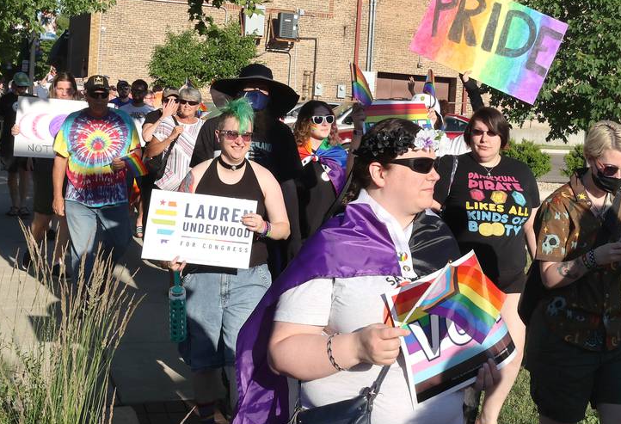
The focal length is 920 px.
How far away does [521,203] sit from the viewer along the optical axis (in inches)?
209

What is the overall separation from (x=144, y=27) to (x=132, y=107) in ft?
78.5

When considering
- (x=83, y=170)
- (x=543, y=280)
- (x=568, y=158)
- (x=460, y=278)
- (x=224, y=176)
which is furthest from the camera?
(x=568, y=158)

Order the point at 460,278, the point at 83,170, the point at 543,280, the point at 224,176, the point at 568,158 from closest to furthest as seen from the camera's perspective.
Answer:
1. the point at 460,278
2. the point at 543,280
3. the point at 224,176
4. the point at 83,170
5. the point at 568,158

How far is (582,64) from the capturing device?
12692 mm

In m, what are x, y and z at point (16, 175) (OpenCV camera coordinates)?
(-3.91, -0.49, 12.31)

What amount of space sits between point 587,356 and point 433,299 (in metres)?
1.80

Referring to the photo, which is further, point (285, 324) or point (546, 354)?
point (546, 354)

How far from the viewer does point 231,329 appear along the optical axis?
4958mm

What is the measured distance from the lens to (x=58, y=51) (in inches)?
1993

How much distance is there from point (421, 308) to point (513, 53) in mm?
3385

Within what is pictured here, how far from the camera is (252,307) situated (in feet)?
16.6

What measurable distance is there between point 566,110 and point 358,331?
11.9m

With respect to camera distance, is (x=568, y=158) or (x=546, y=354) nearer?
(x=546, y=354)

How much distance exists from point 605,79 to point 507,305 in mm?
8358

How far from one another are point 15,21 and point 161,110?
1094 cm

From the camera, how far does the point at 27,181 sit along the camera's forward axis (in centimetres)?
1256

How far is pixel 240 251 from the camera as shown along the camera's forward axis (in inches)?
199

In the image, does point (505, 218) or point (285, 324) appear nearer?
point (285, 324)

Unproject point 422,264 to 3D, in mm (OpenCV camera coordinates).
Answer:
(386, 180, 3163)

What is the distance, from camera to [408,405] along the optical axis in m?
2.95

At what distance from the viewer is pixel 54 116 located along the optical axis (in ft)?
33.0

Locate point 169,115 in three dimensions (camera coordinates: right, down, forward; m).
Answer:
(-1.22, -0.84, 8.01)
